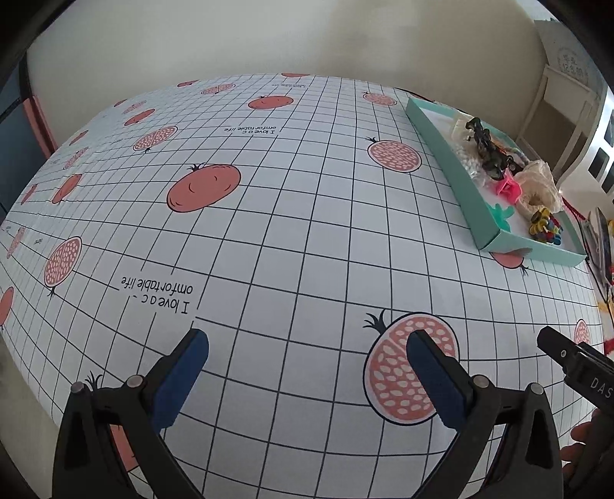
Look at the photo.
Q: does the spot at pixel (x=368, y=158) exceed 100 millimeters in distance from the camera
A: yes
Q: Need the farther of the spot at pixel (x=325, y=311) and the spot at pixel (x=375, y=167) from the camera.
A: the spot at pixel (x=375, y=167)
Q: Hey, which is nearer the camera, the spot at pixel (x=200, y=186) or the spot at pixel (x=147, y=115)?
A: the spot at pixel (x=200, y=186)
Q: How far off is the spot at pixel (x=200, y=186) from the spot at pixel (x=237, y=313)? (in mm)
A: 129 millimeters
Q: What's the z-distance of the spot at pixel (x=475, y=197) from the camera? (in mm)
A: 164 millimeters
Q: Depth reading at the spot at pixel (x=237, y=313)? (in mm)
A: 132 millimeters
